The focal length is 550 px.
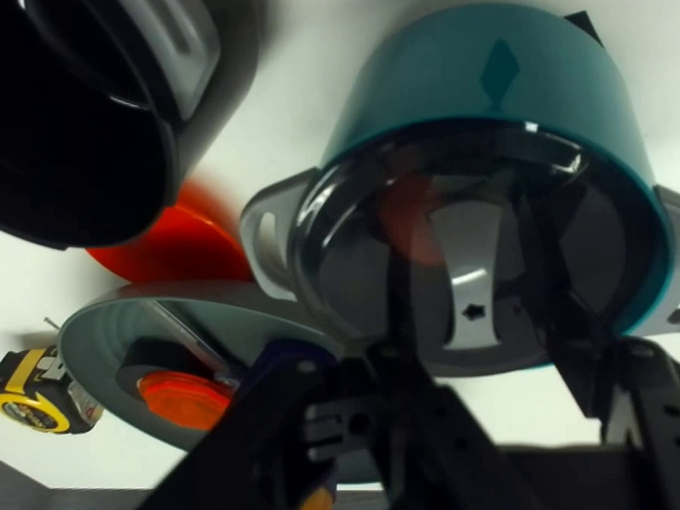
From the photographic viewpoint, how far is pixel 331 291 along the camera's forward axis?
6.85 inches

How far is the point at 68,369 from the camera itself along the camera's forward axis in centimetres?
36.9

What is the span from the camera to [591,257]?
14.5 cm

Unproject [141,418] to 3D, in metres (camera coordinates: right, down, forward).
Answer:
(-0.149, 0.123, 0.422)

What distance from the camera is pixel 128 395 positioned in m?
0.409

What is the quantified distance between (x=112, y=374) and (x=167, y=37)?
1.062 feet

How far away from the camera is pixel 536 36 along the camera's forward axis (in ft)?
0.513

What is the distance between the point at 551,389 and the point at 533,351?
18.9cm

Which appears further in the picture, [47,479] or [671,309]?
[47,479]

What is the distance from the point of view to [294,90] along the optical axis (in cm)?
22.6

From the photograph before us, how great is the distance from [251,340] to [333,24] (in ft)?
0.684

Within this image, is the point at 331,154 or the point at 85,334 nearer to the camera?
the point at 331,154

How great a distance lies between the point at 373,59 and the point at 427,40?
0.031 m

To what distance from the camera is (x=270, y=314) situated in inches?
10.53

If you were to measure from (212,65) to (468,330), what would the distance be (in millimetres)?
103

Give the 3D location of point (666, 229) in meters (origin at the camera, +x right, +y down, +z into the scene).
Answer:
(0.082, -0.006, 0.132)

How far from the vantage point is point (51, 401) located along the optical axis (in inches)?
16.28

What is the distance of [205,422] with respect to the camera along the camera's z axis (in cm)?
38.8

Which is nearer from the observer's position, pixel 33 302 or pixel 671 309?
pixel 671 309

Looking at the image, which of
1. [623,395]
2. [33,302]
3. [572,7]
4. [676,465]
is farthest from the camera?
[33,302]

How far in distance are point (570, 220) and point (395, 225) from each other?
0.151 ft

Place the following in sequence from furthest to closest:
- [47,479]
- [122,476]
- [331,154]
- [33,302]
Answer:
[47,479], [122,476], [33,302], [331,154]

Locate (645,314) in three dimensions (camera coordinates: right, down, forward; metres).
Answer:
(0.090, 0.017, 0.155)
